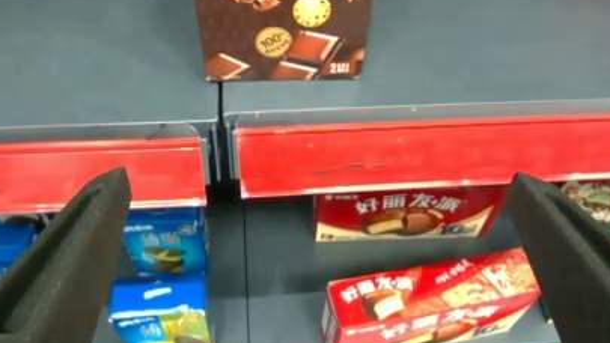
Of the point at (249, 118) and the point at (469, 282), which one is farther from the camera?
Options: the point at (249, 118) | the point at (469, 282)
=> the point at (469, 282)
Is the point at (92, 56) less than 70 cm from the camera?
Options: Yes | No
=> Yes
Which is at less depth: the point at (186, 291) or the point at (606, 318)?
Options: the point at (186, 291) | the point at (606, 318)
=> the point at (606, 318)
